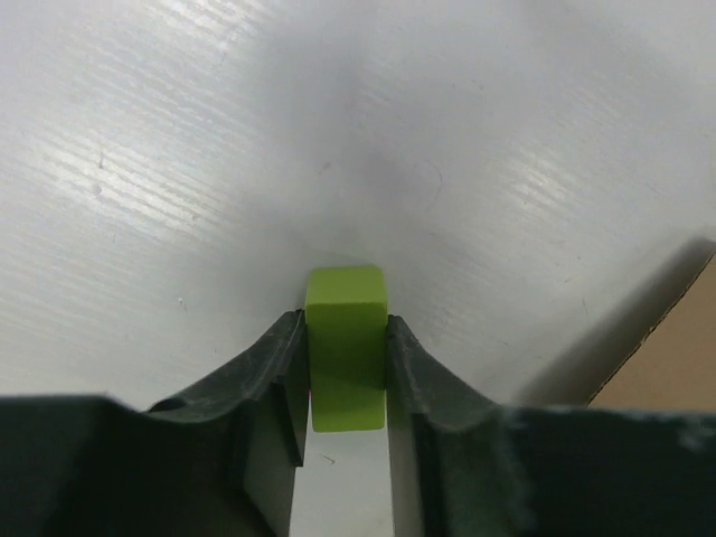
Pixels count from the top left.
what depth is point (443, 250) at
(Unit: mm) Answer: 151 mm
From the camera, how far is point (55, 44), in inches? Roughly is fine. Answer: 4 in
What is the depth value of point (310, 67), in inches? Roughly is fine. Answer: 5 in
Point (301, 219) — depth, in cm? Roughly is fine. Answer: 14 cm
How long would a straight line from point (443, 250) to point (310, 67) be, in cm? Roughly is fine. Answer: 7 cm
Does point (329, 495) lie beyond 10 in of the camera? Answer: no
